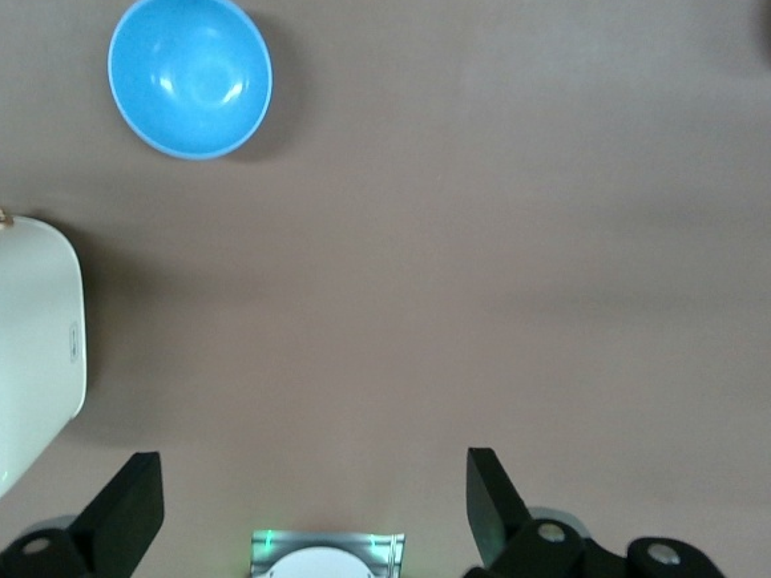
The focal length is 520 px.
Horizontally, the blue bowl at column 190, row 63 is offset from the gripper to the left.
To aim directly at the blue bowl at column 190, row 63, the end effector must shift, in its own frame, up.
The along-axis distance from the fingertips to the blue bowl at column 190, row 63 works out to 32 cm.
